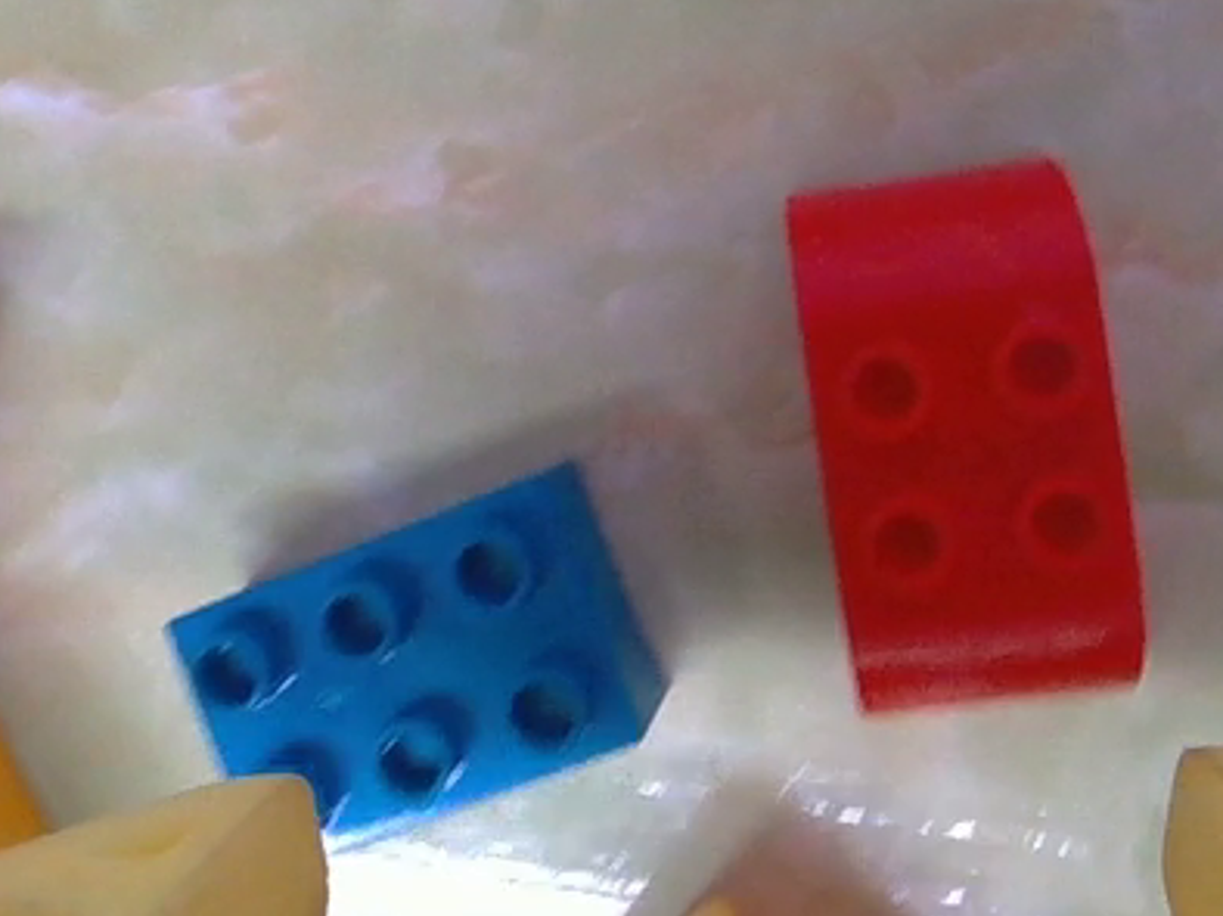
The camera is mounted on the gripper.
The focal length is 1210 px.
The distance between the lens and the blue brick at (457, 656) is 134 mm.
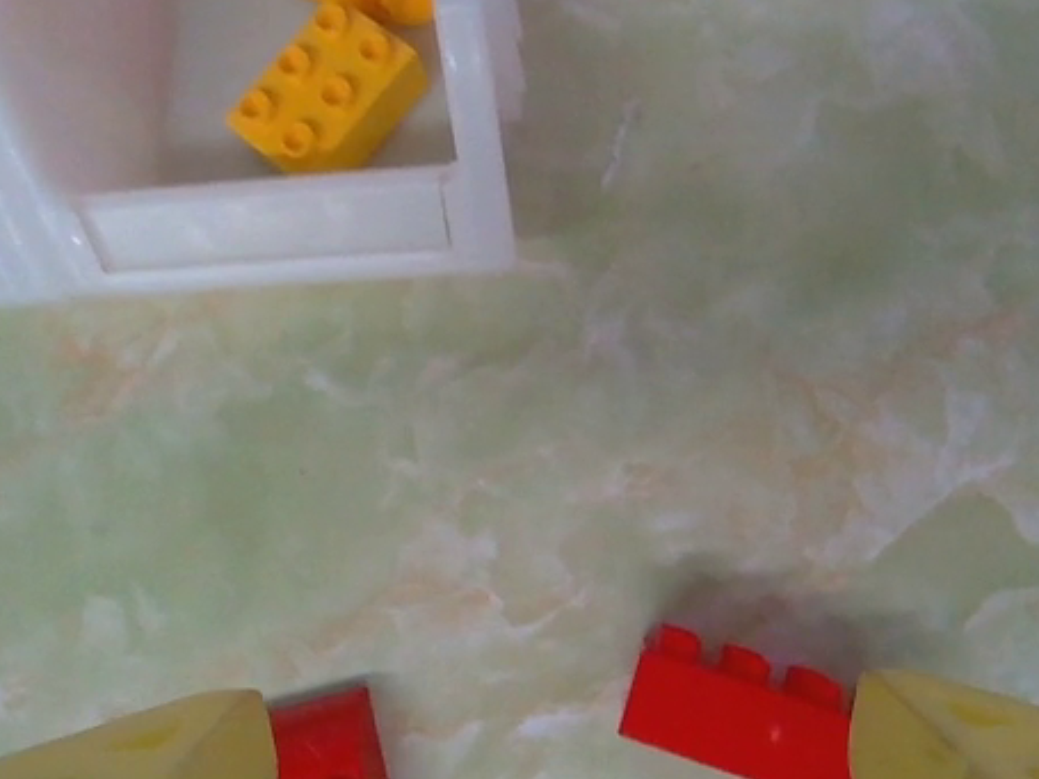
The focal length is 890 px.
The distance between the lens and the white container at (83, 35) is 228 mm.
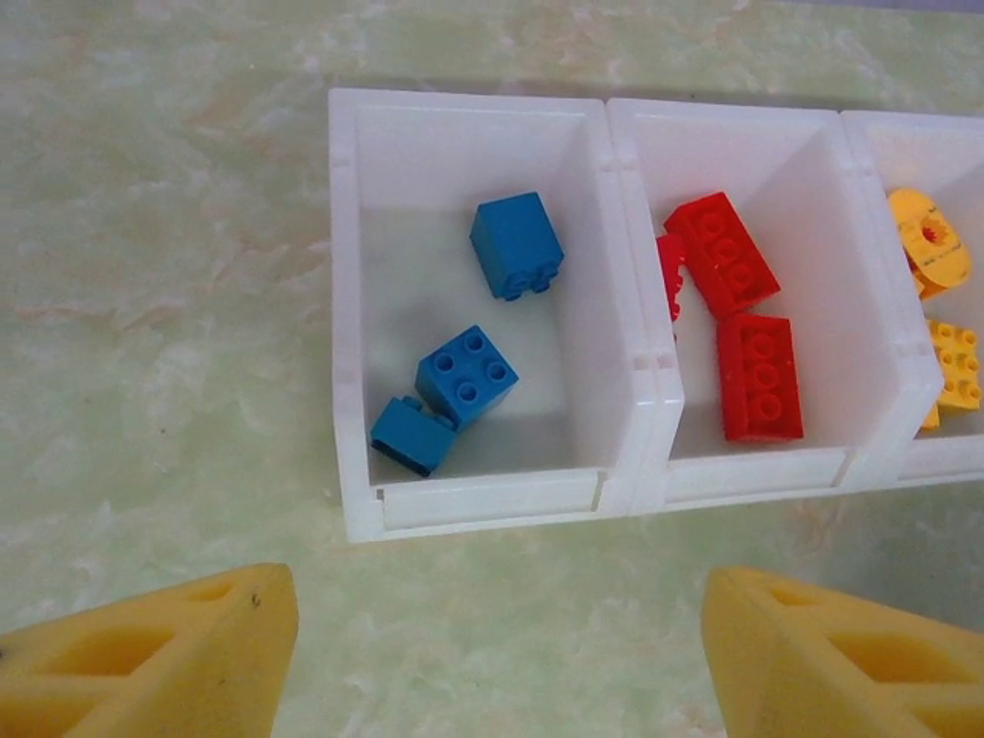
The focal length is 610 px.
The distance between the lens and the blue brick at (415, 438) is 256 mm.
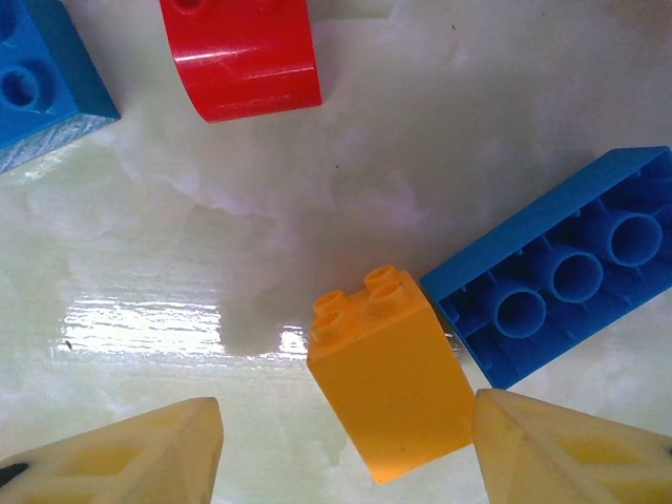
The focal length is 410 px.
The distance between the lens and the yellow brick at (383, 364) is 95 mm.
